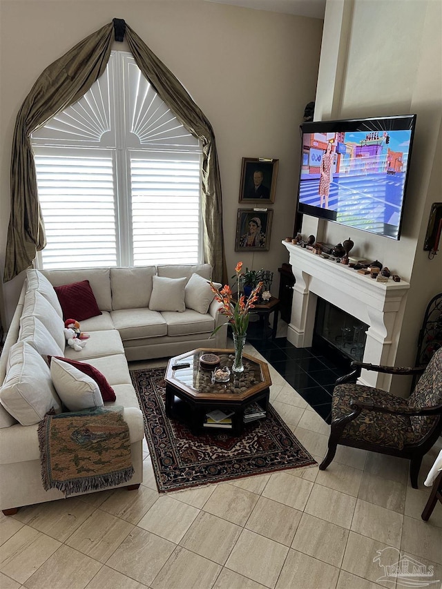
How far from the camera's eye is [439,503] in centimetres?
298

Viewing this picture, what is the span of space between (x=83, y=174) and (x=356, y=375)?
370 centimetres

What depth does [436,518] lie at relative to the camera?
288 centimetres

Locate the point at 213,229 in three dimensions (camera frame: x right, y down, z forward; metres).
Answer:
(-0.09, -0.83, 5.48)

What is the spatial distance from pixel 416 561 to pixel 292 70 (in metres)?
5.24

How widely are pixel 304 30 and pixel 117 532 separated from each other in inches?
223

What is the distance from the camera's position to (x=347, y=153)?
4137mm

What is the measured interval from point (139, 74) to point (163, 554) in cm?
471

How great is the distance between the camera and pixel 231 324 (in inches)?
148

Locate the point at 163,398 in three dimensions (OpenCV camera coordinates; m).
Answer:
(-0.56, 1.00, 4.12)

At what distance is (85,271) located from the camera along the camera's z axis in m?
4.93

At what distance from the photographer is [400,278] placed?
3707 millimetres

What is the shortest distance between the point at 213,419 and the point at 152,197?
293cm

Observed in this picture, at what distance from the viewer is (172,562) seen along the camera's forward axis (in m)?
2.50

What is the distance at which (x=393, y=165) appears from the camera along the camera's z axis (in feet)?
11.7

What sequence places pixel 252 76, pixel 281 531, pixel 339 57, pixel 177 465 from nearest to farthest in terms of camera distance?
pixel 281 531
pixel 177 465
pixel 339 57
pixel 252 76

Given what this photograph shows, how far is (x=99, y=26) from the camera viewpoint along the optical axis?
4602 millimetres

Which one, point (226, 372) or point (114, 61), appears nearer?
point (226, 372)

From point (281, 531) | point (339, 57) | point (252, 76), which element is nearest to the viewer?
point (281, 531)

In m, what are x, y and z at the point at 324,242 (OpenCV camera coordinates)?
(1.21, -0.61, 5.00)

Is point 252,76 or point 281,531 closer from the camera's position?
point 281,531

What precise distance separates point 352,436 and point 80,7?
491 centimetres
